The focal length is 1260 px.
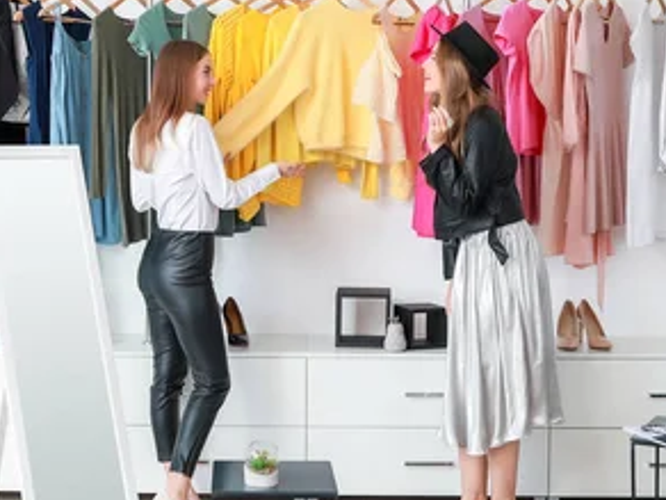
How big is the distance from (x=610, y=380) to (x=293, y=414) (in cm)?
121

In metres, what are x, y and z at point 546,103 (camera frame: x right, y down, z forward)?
(0.82, -0.56, 4.91)

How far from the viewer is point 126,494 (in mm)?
3466

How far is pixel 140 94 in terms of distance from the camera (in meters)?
4.91

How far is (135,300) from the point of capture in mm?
5265

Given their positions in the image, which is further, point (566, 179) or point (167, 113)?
point (566, 179)

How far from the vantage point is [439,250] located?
531 cm

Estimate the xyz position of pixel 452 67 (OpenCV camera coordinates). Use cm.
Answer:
(40, -61, 421)

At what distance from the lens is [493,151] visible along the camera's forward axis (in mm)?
4171

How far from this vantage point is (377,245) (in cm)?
530

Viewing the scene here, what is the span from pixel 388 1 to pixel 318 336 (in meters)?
1.40

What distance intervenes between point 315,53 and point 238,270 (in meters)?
0.98

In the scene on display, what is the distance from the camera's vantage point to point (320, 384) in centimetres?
482

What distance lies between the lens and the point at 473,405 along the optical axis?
430 centimetres

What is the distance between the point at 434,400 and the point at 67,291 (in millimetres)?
1814

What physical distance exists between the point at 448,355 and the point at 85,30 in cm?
200

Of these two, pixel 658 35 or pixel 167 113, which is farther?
pixel 658 35

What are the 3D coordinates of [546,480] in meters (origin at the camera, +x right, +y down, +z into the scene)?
(0.81, 0.87, 4.88)

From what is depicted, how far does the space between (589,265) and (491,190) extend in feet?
3.63

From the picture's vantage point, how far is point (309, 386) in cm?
482
